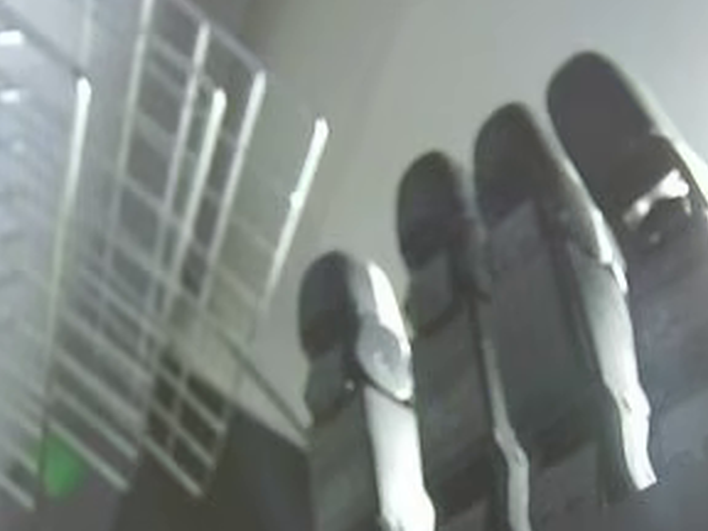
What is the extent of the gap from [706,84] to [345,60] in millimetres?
188

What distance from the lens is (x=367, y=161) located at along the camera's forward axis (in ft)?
1.55

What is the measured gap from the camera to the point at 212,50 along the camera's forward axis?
433 millimetres

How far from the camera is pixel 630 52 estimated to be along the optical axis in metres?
0.39

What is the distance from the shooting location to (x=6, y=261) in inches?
15.91

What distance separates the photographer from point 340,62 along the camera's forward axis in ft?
1.51

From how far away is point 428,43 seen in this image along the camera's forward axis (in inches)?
17.16

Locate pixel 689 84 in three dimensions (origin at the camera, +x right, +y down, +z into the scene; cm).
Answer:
(15.8, -8.5, 38.0)

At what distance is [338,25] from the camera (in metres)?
0.45

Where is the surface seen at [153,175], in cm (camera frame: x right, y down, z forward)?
(-10.0, -4.3, 43.8)

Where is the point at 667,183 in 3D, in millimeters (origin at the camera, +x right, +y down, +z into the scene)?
(38, -10, 97)

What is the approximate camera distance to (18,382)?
457 millimetres

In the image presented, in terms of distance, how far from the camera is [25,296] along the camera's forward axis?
1.397ft
